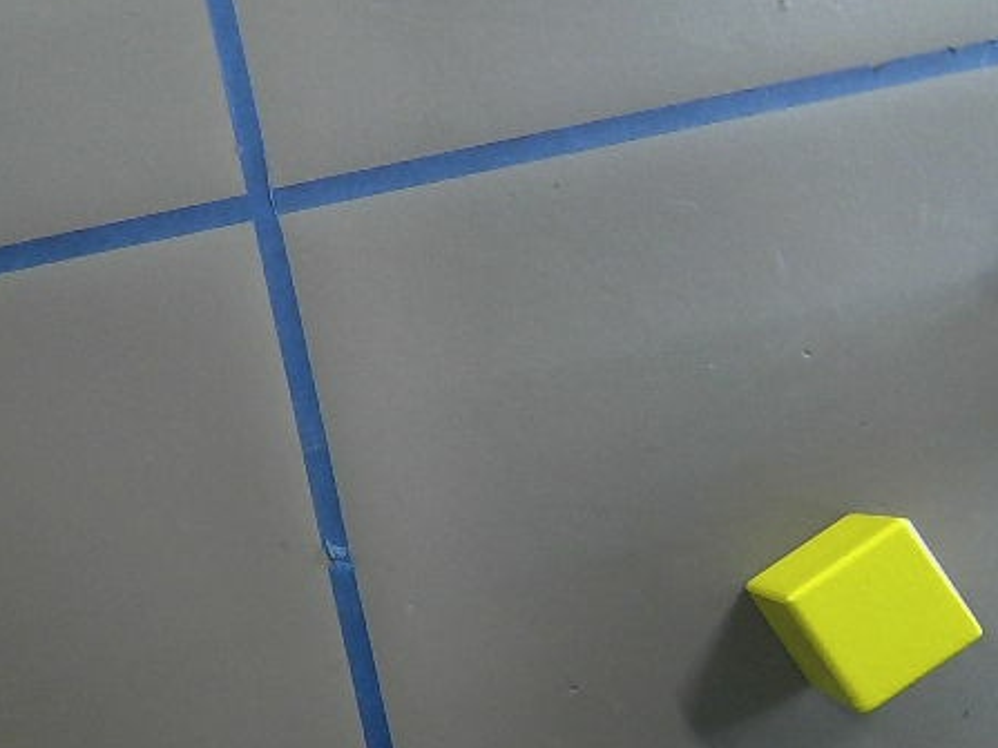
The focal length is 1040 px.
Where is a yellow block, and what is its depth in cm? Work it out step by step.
Pixel: (862, 606)
Endpoints: (815, 536), (912, 680)
Size in pixels = √((912 − 815)² + (680 − 536)²) = 174 px
Physical size ≈ 6.2 cm
Depth = focal length × physical size ÷ size in pixels = 1040 × 6.2 ÷ 174 = 37.1 cm
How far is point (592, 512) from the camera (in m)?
0.392
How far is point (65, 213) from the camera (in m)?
0.386
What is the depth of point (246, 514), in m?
0.390
